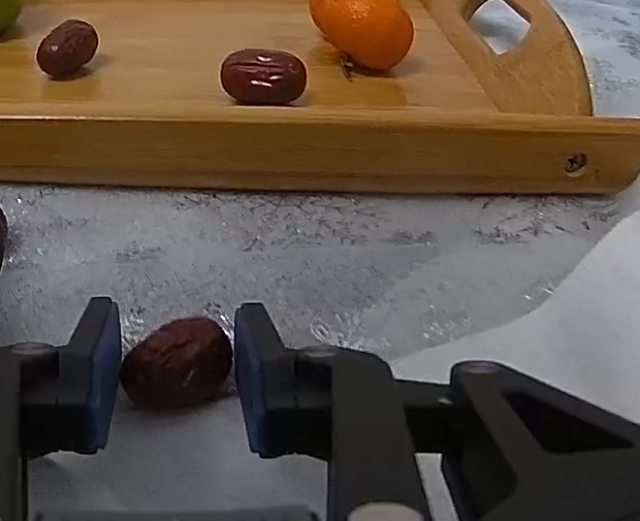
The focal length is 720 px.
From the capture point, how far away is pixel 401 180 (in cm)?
23.2

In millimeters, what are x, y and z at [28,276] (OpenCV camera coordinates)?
(-81, 6, 192)

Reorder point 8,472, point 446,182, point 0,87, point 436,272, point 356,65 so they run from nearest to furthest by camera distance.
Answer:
point 8,472
point 436,272
point 446,182
point 0,87
point 356,65

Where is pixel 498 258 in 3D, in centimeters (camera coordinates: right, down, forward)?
(5.4, 0.1, 21.2)

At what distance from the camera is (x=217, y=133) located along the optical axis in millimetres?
217

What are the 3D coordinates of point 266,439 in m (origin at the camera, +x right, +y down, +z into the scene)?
(-0.007, 0.026, 0.105)

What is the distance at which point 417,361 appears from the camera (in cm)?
17.7

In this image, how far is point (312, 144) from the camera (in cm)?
22.1

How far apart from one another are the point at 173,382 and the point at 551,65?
7.89 inches

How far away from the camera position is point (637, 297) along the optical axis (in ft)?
0.590

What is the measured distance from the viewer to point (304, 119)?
0.710ft

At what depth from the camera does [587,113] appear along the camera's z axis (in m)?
0.238

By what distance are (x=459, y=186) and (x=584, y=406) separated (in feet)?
0.497

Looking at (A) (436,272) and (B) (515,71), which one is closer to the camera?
(A) (436,272)

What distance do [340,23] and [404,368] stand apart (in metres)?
0.168

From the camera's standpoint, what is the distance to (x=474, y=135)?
0.222m

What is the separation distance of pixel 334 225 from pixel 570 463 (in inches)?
6.12

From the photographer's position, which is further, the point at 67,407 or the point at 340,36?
the point at 340,36

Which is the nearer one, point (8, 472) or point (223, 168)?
point (8, 472)

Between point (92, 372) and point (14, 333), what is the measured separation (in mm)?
85

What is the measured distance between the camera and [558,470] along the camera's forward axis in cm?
7.1

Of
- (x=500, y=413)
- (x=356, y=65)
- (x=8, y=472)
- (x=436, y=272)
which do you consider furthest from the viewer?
(x=356, y=65)

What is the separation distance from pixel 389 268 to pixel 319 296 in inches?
0.95
